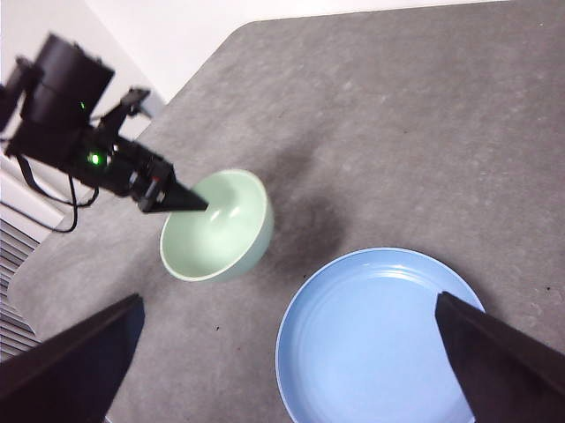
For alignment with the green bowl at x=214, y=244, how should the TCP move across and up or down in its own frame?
left: 89 millimetres and down: 137 millimetres

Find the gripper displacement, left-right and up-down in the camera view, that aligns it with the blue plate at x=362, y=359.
right: 69 millimetres and down: 200 millimetres

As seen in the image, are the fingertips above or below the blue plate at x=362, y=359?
above

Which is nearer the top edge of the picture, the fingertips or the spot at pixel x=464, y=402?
the fingertips

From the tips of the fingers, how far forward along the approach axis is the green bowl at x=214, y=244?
321 millimetres

